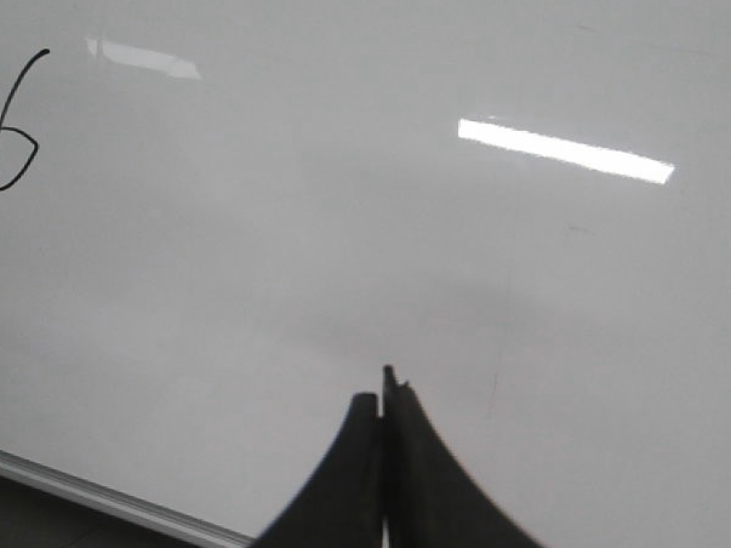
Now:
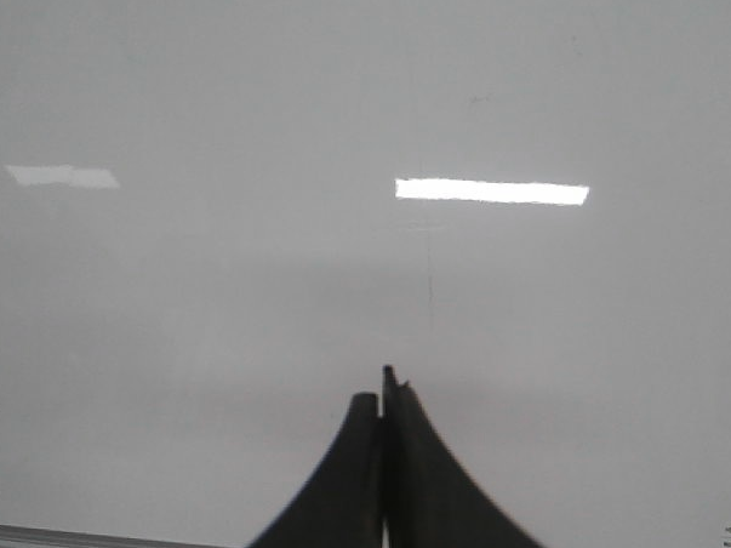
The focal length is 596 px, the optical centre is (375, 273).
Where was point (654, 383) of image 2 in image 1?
[677, 514]
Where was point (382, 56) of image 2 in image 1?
[496, 172]
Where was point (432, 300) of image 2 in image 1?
[495, 396]
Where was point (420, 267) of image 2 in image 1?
[490, 366]
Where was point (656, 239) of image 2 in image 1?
[714, 394]
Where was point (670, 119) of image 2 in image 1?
out of view
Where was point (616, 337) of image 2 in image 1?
[654, 468]
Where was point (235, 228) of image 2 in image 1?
[333, 295]
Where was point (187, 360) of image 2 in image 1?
[272, 394]
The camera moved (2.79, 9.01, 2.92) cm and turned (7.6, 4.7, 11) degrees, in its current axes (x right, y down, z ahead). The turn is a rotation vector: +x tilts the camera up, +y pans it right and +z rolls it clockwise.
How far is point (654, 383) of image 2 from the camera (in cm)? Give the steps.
Match in image 1: (677, 514)
Lens distortion: small
With the camera's turn undone = (677, 514) rotated by (-7.6, -4.7, -11) degrees = (681, 538)
Disparity in y = 538 - 383 = 155 px
Pixels from centre = 538 - 273 = 265 px
Depth = (focal length * move down - pixels from centre * move ahead) / disparity = (596 * 9.01 - 265 * 2.92) / 155 = (5369.96 - 773.8) / 155 = 4596.16 / 155 = 29.7 cm
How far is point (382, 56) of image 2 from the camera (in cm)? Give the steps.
Match in image 1: (496, 172)
Lens distortion: small
With the camera's turn undone = (496, 172) rotated by (-7.6, -4.7, -11) degrees = (431, 236)
Disparity in y = 236 - 56 = 180 px
Pixels from centre = 236 - 273 = -37 px
Depth = (focal length * move down - pixels from centre * move ahead) / disparity = (596 * 9.01 - (-37) * 2.92) / 180 = (5369.96 - (-108.04)) / 180 = 5478 / 180 = 30.4 cm
